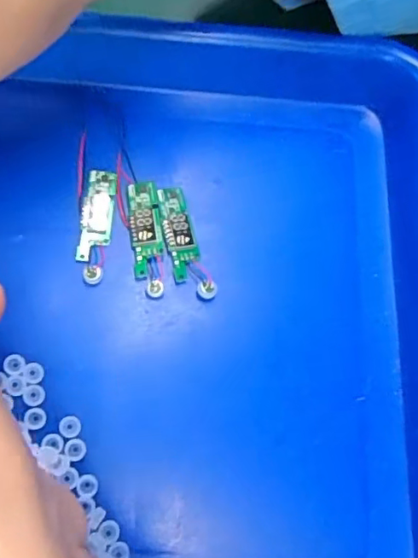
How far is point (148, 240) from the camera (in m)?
0.233
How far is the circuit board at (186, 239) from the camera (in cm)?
23.6
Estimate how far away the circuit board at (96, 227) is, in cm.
23.8
